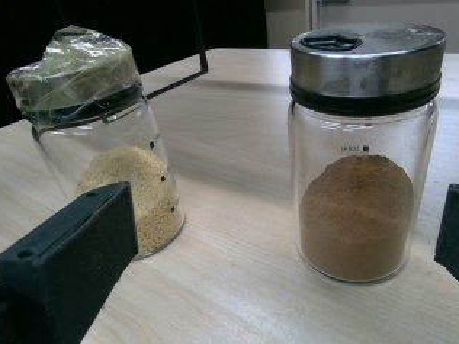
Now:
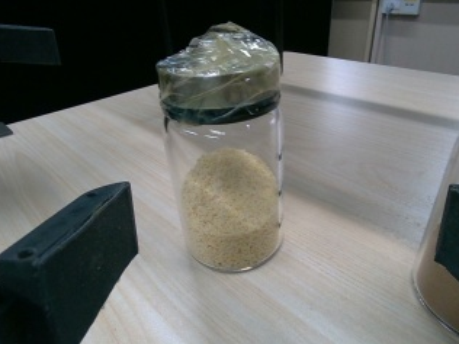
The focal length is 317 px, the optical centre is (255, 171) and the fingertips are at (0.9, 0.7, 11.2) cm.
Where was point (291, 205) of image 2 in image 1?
[198, 191]
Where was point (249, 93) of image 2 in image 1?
[95, 89]
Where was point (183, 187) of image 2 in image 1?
[77, 188]
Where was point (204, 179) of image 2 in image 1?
[96, 177]
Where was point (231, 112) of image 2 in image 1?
[81, 108]
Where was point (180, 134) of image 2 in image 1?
[52, 136]
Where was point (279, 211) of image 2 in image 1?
[174, 196]
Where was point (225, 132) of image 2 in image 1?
[92, 128]
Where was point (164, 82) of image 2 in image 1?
[13, 89]
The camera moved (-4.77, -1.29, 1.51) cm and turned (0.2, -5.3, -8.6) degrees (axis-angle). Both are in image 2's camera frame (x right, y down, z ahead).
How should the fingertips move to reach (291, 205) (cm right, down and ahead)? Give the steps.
Match in image 1: (198, 191)
Lens distortion: small
Without the rotation = (198, 191) rotated by (-0.2, 5.3, 8.6) degrees = (225, 185)
Disparity in x = 225 − 291 = -66 px
Pixels from centre = 225 − 255 = -30 px
Depth = (focal length × move right − pixels from centre × move ahead) / disparity = (317 × (-4.77) − (-30) × 1.51) / (-66) = (-1512.09 − (-45.3)) / (-66) = -1466.79 / (-66) = 22.2 cm
Right of the camera = (x − centre x) × depth / focal length = (291 − 255) × 22.2 / 317 = 2.5 cm
Down from the camera = (y − centre y) × depth / focal length = (205 − 171) × 22.2 / 317 = 2.4 cm
Offset = (right, down, depth) − fingertips = (2.5, 2.4, 22.2) − (0.9, 0.7, 11.2) = (1.6, 1.7, 11.0) cm
Between the fingers? no
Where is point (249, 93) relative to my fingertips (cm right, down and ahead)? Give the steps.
Match in image 1: (95, 89)
Lens distortion: small
Without the rotation = (95, 89) rotated by (-0.2, 5.3, 8.6) degrees = (143, 73)
Disparity in x = 143 − 249 = -106 px
Pixels from centre = 143 − 255 = -112 px
Depth = (focal length × move right − pixels from centre × move ahead) / disparity = (317 × (-4.77) − (-112) × 1.51) / (-106) = (-1512.09 − (-169.12)) / (-106) = -1342.97 / (-106) = 12.7 cm
Right of the camera = (x − centre x) × depth / focal length = (249 − 255) × 12.7 / 317 = -0.2 cm
Down from the camera = (y − centre y) × depth / focal length = (93 − 171) × 12.7 / 317 = -3.1 cm
Offset = (right, down, depth) − fingertips = (-0.2, -3.1, 12.7) − (0.9, 0.7, 11.2) = (-1.1, -3.8, 1.5) cm
Between the fingers? no
